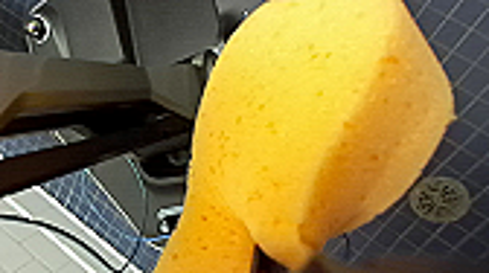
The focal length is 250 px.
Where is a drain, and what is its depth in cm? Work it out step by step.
Pixel: (438, 198)
Endpoints: (439, 178), (439, 222)
Size in the image = 222 - 178 = 44 px
Physical size ≈ 11.7 cm
Distance = focal length * physical size / size in the image = 250 * 11.7 / 44 = 66.5 cm
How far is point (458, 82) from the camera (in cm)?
56.3
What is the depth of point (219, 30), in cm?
38.8
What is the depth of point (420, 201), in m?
0.654
